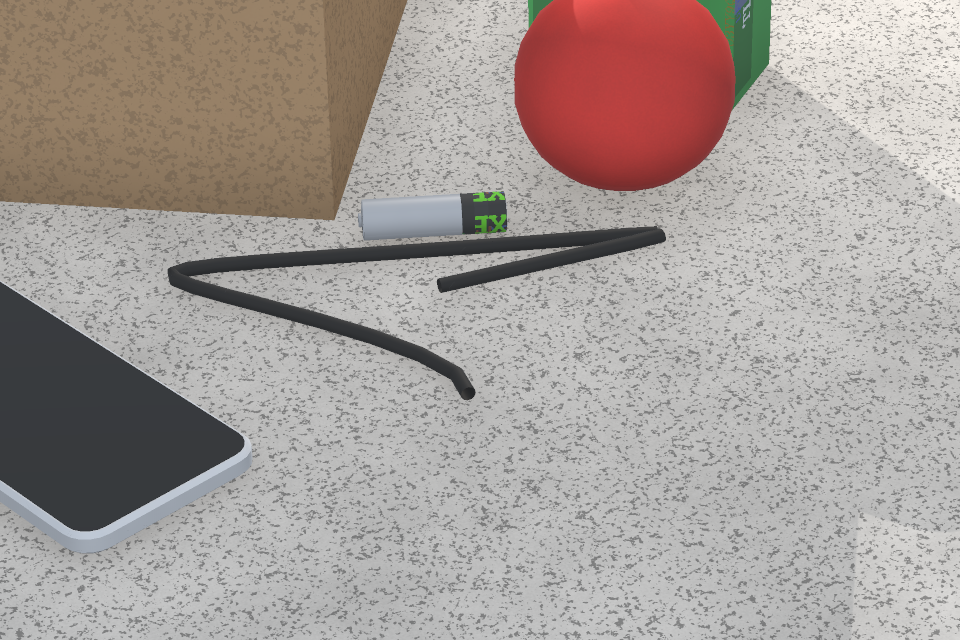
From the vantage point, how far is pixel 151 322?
104.2cm

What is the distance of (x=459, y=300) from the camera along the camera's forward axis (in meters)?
1.05

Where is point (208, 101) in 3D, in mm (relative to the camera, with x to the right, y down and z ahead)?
(-94, -75, 1074)

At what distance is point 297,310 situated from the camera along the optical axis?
1037 mm

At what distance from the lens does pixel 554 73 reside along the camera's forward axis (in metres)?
1.07

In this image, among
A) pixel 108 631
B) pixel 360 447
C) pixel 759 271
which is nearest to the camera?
pixel 108 631

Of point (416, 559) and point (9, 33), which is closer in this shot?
point (416, 559)

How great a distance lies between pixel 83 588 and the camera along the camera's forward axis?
3.031 ft

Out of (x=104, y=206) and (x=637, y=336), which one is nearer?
(x=637, y=336)

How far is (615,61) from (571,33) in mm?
20

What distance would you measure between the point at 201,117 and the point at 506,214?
11.1 centimetres

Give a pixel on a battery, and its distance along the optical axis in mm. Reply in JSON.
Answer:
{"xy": [433, 215], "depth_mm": 1074}

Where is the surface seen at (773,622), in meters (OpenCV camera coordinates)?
(0.085, 0.088, 0.905)

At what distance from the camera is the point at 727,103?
1.08 m

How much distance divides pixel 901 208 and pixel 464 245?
15.6 cm

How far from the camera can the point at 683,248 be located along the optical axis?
1.07 metres

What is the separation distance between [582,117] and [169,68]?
143mm

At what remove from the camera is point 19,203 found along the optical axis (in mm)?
1107
